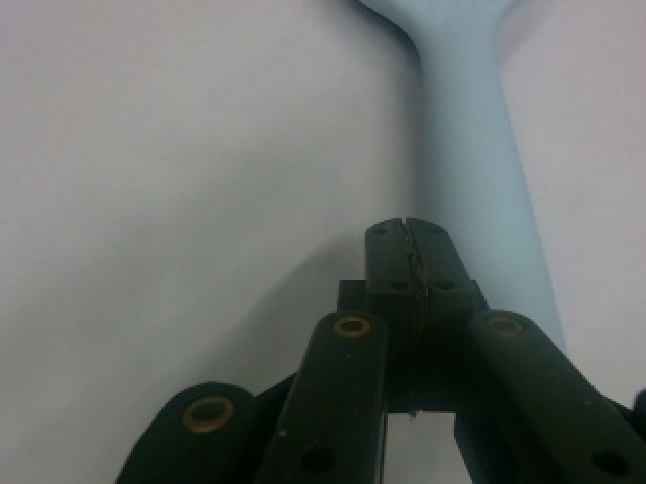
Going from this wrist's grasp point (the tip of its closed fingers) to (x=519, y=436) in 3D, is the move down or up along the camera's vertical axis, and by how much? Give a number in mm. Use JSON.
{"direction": "down", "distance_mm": 17}

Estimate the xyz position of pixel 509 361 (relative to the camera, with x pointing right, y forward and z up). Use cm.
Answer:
(2.7, 6.2, -1.8)

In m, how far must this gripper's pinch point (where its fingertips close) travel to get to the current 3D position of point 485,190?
0.030

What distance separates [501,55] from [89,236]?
137 mm

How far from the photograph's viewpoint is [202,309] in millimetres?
124

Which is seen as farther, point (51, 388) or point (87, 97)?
point (87, 97)

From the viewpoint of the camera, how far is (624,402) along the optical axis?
10.8 centimetres

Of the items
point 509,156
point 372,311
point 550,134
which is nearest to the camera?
point 372,311

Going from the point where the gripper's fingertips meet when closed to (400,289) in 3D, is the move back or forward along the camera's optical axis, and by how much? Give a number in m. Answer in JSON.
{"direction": "back", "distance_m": 0.034}

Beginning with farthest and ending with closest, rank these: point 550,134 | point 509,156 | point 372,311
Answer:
1. point 550,134
2. point 509,156
3. point 372,311

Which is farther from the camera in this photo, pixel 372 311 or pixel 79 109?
pixel 79 109

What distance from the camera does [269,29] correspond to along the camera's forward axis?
0.473 feet

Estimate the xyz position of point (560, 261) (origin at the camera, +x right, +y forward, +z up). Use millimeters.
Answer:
(67, 118, -5)

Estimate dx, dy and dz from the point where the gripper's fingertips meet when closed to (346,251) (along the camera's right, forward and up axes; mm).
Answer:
(-13, 12, 5)

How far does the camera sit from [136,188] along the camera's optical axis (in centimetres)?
13.4

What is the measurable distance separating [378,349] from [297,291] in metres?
0.059

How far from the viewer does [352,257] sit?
0.406 feet

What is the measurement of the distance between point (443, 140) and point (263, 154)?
5.4 cm

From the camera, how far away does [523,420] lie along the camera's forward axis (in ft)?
0.170

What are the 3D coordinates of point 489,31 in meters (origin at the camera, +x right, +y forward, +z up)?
(0.047, 0.120, 0.060)

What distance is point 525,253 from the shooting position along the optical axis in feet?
0.319

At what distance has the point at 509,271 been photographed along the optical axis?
0.313 ft

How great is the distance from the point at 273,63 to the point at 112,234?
0.071m

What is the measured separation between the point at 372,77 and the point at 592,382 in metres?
0.109

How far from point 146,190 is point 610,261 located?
136mm

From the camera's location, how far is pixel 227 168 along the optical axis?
133 millimetres
